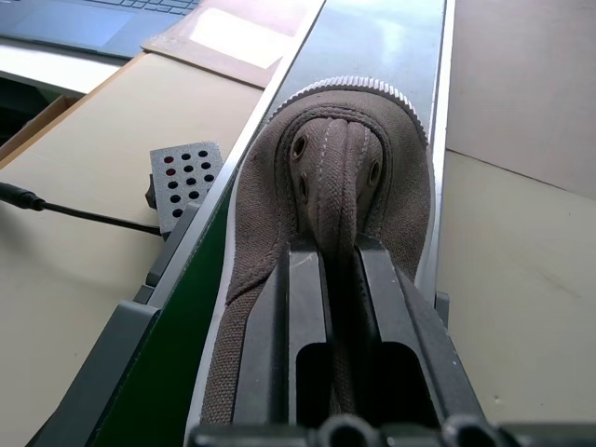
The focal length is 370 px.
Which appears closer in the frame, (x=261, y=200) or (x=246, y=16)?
(x=261, y=200)

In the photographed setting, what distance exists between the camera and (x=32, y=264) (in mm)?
191

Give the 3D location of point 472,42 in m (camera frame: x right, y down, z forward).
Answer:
(0.152, -0.158, 0.314)

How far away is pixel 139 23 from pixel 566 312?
481mm

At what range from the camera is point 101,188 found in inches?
8.57

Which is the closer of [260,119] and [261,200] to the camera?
[261,200]

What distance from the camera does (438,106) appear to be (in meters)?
0.160

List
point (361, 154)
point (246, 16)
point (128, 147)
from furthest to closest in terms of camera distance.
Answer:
point (246, 16)
point (128, 147)
point (361, 154)

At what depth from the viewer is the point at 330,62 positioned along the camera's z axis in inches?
7.33

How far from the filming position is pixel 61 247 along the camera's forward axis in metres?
0.198

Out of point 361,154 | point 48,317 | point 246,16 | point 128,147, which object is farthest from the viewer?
point 246,16

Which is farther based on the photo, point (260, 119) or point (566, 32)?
point (566, 32)

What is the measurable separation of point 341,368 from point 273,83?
161mm

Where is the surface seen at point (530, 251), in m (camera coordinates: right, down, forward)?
(0.130, 0.016, 0.203)

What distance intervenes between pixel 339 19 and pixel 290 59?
37mm

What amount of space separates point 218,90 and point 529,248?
23.1 cm

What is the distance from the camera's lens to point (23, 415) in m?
0.151

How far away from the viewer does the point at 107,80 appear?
28.0 cm

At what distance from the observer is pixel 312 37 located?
0.675 ft

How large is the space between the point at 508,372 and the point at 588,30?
1.127 ft

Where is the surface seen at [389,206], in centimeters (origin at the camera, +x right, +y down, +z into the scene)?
(2.5, -0.5, 9.9)

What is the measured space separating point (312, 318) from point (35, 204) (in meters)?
0.203

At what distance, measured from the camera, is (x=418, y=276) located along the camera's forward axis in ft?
0.310
